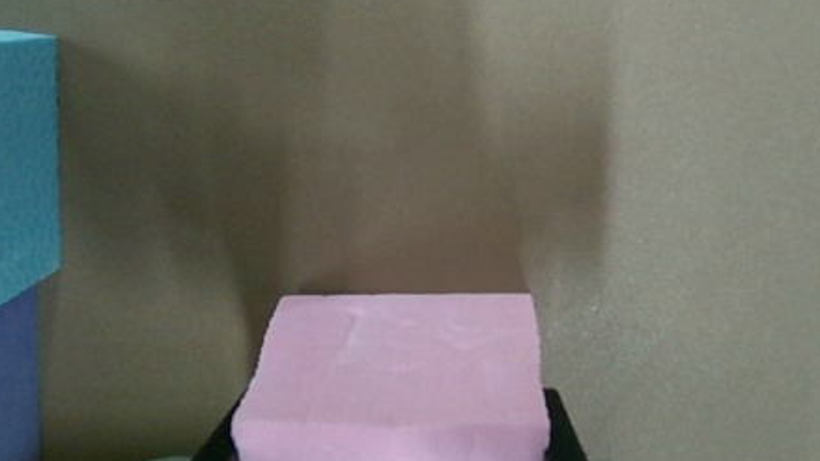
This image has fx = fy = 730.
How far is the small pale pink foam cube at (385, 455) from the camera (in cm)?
13.3
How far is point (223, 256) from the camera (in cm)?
18.2
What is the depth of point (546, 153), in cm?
17.3
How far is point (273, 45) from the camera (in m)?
0.170
